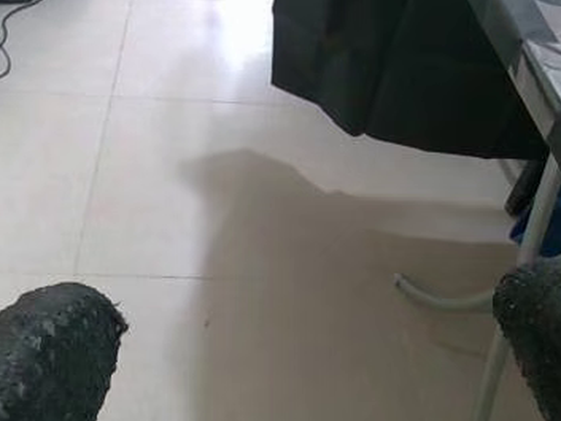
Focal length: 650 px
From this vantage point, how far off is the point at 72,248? 1073 millimeters
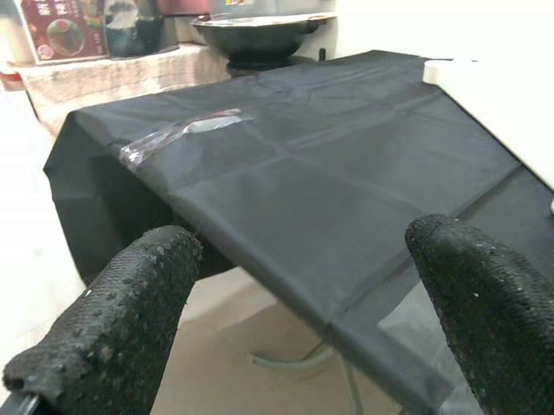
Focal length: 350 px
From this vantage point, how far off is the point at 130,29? 1031 millimeters
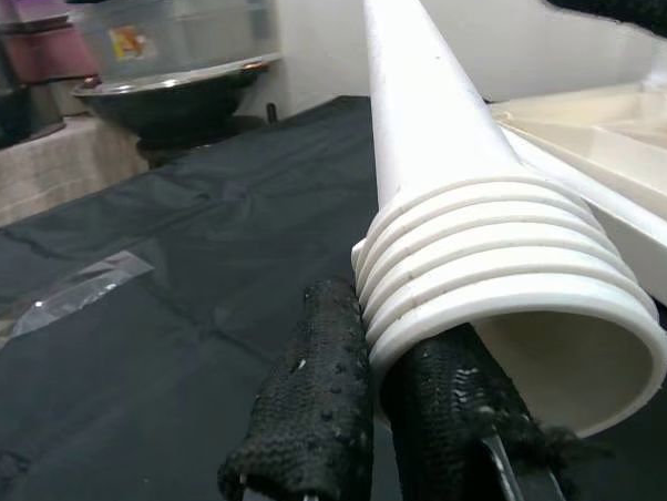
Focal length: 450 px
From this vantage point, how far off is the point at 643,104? 584 millimeters
